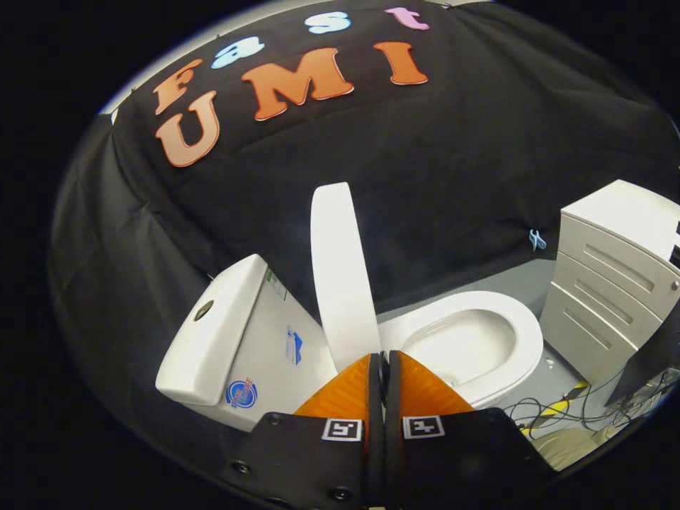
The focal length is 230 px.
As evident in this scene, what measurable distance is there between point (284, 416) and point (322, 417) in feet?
0.05

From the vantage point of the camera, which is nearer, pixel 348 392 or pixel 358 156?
pixel 348 392

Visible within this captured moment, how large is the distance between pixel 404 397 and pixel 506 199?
1.21 m

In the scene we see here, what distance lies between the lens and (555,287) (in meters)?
0.46

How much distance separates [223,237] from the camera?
0.99 meters

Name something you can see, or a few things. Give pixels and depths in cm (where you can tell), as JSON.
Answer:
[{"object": "seat", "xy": [497, 315], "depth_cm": 46.1}, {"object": "white drawer cabinet", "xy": [618, 276]}, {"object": "open bowl", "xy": [462, 347]}, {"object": "tank", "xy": [228, 333], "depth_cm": 27.5}, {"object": "small blue clip", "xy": [537, 241], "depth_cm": 97.4}]

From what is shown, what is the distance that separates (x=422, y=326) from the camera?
0.55 m

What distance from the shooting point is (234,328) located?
293 millimetres

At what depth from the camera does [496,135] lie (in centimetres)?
75.8

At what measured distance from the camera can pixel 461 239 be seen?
1.03 meters

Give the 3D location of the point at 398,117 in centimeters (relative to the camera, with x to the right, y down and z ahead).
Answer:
(19.7, -62.6, 74.5)

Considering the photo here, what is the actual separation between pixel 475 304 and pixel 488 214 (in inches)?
26.98

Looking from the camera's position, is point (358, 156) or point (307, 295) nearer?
point (358, 156)

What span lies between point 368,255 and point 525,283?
88.5 centimetres

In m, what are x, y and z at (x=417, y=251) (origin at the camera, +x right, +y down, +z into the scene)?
(0.366, -0.023, 1.058)

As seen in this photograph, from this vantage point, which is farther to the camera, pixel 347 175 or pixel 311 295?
pixel 311 295

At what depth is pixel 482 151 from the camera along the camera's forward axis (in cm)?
80.4

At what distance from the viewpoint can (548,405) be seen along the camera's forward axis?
1.140ft
